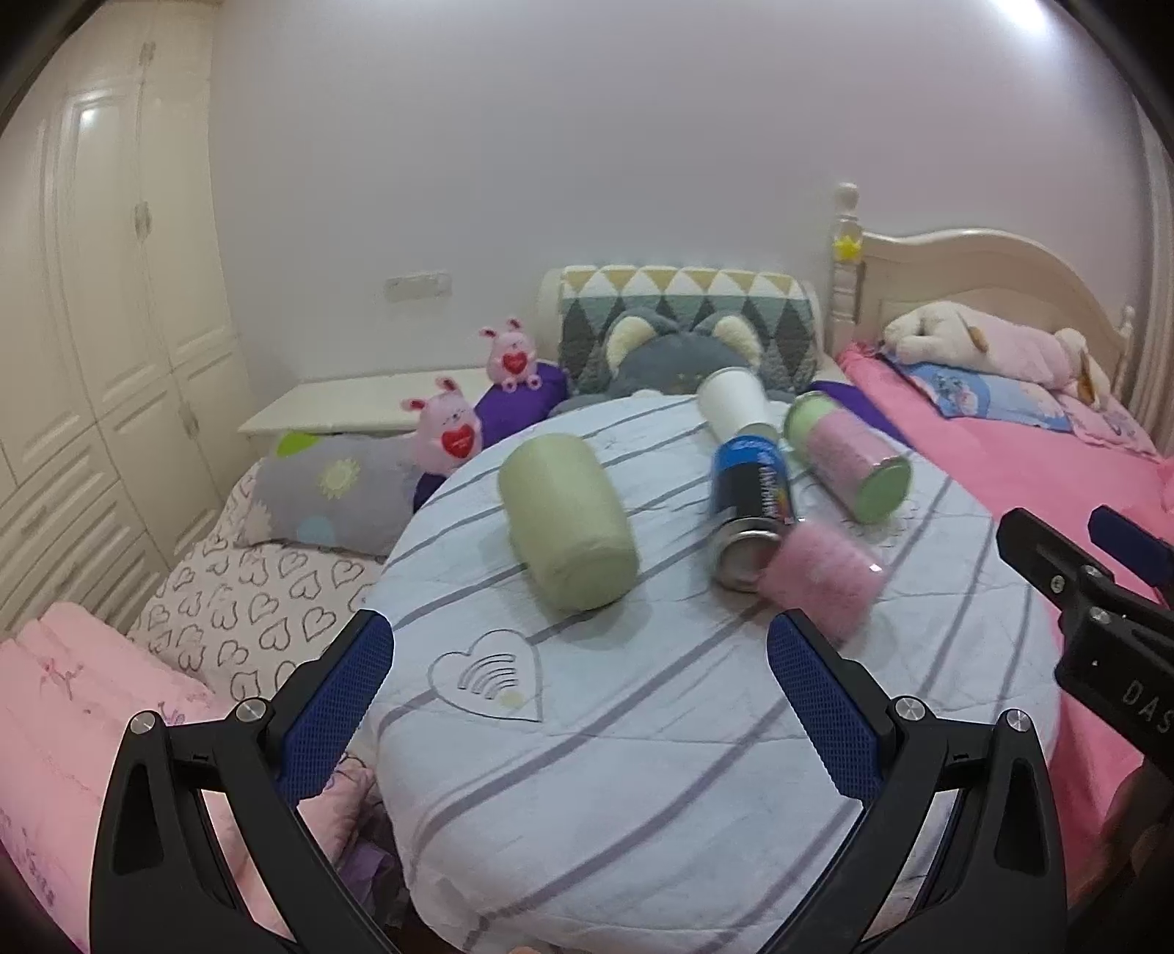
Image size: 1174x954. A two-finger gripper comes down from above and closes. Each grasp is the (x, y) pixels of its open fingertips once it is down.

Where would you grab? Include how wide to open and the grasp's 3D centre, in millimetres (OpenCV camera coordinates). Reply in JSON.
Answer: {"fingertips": [[500, 534], [632, 502]], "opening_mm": 90, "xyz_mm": [-6, 23, 291]}

